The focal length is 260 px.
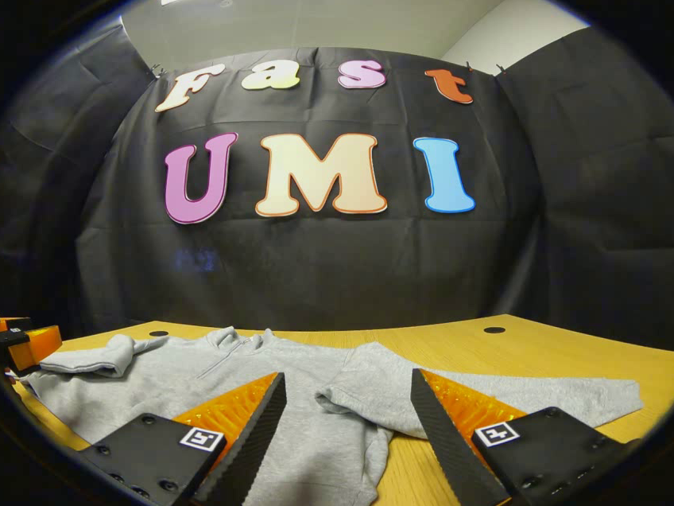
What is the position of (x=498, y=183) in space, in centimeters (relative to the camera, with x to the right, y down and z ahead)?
(55.8, -28.1, 72.8)

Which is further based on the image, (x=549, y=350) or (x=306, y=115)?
(x=306, y=115)

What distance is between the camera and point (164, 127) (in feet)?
2.26

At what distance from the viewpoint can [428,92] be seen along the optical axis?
2.487 ft

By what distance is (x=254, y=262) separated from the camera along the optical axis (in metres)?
0.69

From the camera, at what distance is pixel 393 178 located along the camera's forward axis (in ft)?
2.36

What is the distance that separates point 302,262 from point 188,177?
19.40 inches

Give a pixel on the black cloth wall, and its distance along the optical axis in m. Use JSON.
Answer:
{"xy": [315, 261], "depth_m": 0.694}

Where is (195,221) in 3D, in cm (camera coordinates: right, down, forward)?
(-43.3, -11.1, 68.7)

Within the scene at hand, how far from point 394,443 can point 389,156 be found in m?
0.78

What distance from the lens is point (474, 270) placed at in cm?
70.9

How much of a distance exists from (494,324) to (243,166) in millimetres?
910

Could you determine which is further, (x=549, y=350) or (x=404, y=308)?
(x=404, y=308)

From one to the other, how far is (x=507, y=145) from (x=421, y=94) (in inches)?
15.83

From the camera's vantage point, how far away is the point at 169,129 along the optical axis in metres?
0.69

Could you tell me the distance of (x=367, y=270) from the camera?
69.6 cm

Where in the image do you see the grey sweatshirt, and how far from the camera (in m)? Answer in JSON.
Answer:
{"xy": [307, 444], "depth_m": 0.173}

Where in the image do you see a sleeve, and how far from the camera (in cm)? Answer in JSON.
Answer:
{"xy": [540, 392], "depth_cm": 18.2}

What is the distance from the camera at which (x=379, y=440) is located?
0.18m

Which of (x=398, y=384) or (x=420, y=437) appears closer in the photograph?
(x=420, y=437)
